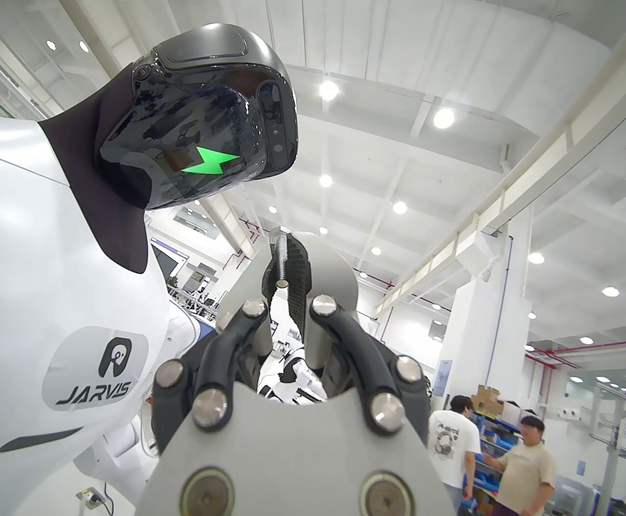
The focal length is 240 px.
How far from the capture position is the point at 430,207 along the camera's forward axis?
481.9 centimetres

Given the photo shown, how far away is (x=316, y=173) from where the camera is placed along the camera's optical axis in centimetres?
533.6

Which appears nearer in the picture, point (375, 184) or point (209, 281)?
point (375, 184)

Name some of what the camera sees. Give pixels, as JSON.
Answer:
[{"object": "small threaded stud", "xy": [280, 264]}]

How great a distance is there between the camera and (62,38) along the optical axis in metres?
3.59

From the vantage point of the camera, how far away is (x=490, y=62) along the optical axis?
8.481ft

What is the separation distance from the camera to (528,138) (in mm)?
3237

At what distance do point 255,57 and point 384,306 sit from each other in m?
8.25

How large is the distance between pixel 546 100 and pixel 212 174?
428.7cm

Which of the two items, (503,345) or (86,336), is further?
(503,345)

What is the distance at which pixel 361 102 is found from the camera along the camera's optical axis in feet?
12.56

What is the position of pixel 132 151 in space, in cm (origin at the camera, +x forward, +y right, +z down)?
(23.2, -17.0, -9.8)

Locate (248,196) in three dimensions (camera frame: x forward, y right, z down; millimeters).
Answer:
(7334, -1700, -1619)

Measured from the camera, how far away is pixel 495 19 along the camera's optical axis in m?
2.21

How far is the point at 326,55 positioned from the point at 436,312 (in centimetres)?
746.5

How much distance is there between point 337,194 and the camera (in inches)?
223.05

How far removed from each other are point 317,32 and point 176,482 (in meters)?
4.26

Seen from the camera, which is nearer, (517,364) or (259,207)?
(517,364)
